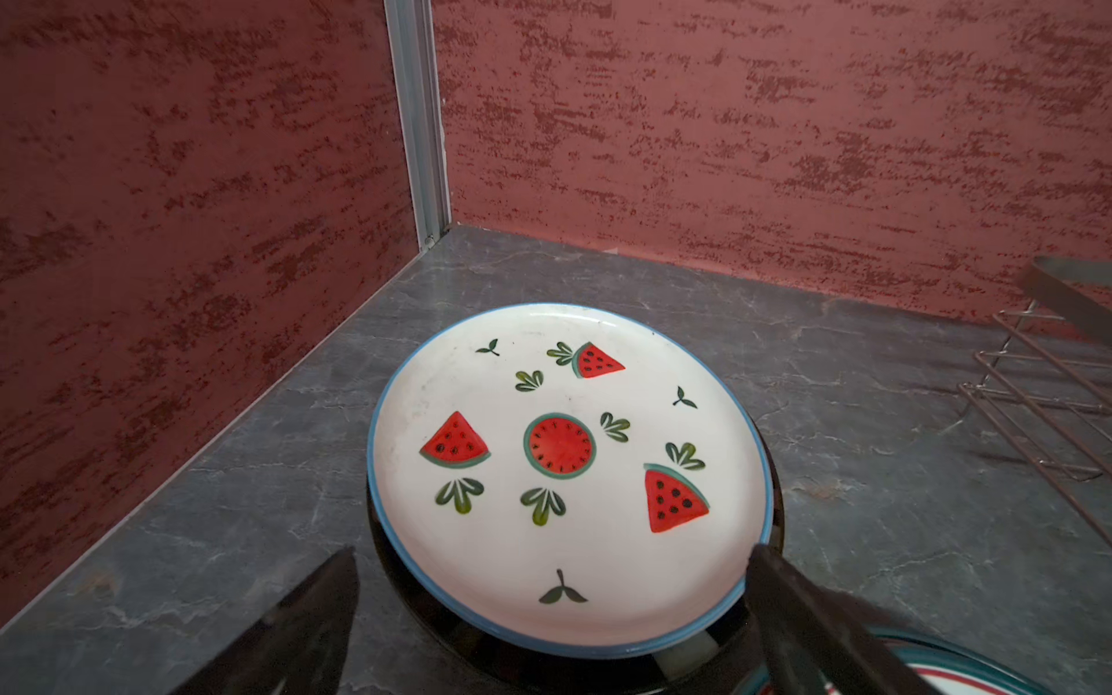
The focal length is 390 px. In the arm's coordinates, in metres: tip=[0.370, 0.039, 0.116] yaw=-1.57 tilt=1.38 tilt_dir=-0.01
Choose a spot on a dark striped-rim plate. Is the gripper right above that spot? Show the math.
Dark striped-rim plate: at (517, 670)
Going straight down, the gripper lands at: (533, 679)
Error right in the image ≈ -0.005 m
Error up in the image ≈ 0.002 m
Image right, in the arm's axes = (cos(yaw), sin(yaw)) = (cos(-1.57), sin(-1.57)) = (0.001, -1.000)
Image up, in the arm's axes = (-sin(yaw), cos(yaw)) = (1.000, 0.001)
Move = error right × image right + error up × image up = -0.005 × (0.001, -1.000) + 0.002 × (1.000, 0.001) = (0.002, 0.005) m
Goal = tip + move = (0.370, 0.039) + (0.002, 0.005) = (0.372, 0.044) m
Distance to move = √(0.002² + 0.005²) = 0.005 m
Lined up (within 0.02 m)? 0.005 < 0.02, so yes
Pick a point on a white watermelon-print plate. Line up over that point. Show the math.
White watermelon-print plate: at (565, 386)
Going straight down, the gripper lands at: (533, 679)
Error right in the image ≈ 0.017 m
Error up in the image ≈ 0.140 m
Image right, in the arm's axes = (cos(yaw), sin(yaw)) = (cos(-1.57), sin(-1.57)) = (0.001, -1.000)
Image up, in the arm's axes = (-sin(yaw), cos(yaw)) = (1.000, 0.001)
Move = error right × image right + error up × image up = 0.017 × (0.001, -1.000) + 0.140 × (1.000, 0.001) = (0.140, -0.017) m
Goal = tip + move = (0.370, 0.039) + (0.140, -0.017) = (0.510, 0.022) m
Distance to move = √(0.140² + (-0.017)²) = 0.141 m
Lined up before moving (within 0.02 m)? 0.141 ≥ 0.02, so no
